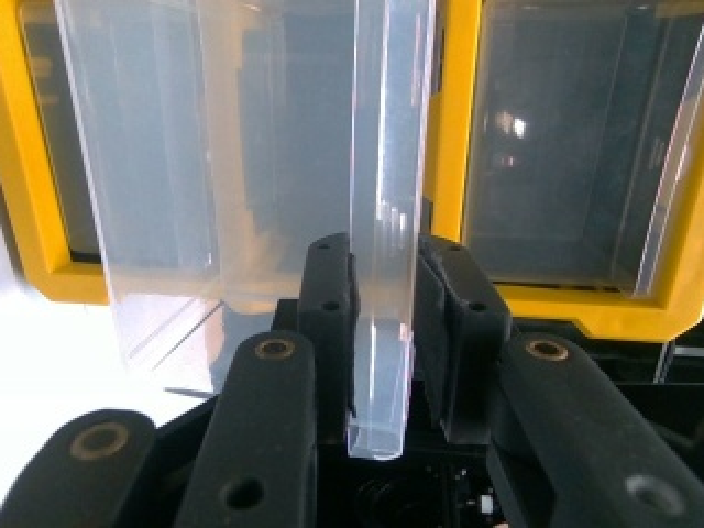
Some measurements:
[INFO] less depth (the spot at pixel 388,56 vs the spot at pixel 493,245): spot at pixel 388,56
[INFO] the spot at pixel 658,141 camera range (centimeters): 19
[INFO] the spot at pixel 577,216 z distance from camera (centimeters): 20
